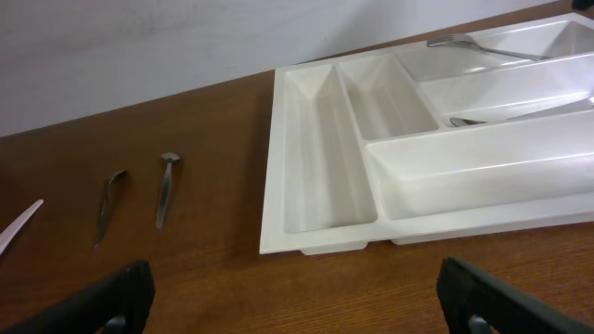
1. Along the line the hand is pointing, how far ahead of the fingertips does the metal handle at pixel (165, 186) lie? In inches, please.
Looks like 10.0 inches.
2. Lateral shift needed to align the end effector with the metal handle at pixel (165, 186)? In inches, please.
Around 6.5 inches left.
